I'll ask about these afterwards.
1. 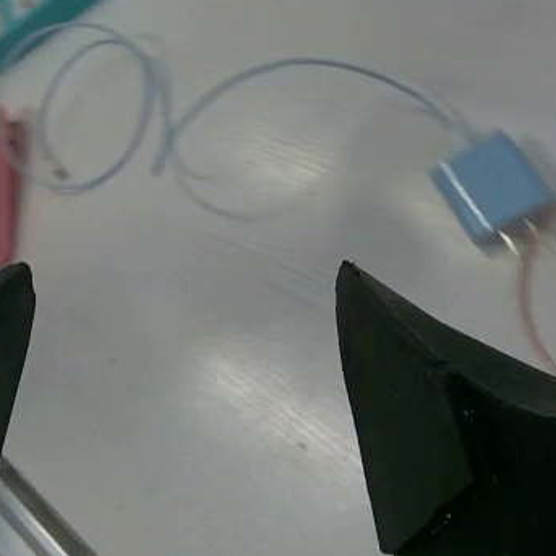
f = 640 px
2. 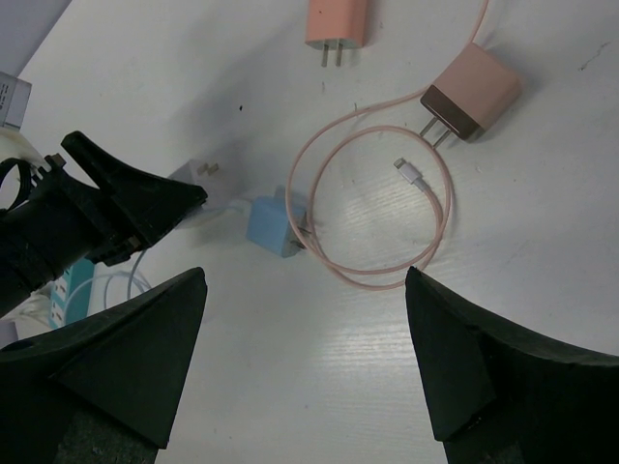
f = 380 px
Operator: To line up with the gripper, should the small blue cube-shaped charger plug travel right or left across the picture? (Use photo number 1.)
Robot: Left
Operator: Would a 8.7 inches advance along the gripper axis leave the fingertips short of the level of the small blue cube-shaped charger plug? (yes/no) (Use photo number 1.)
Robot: No
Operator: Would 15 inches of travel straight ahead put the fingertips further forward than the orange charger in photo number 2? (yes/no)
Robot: Yes
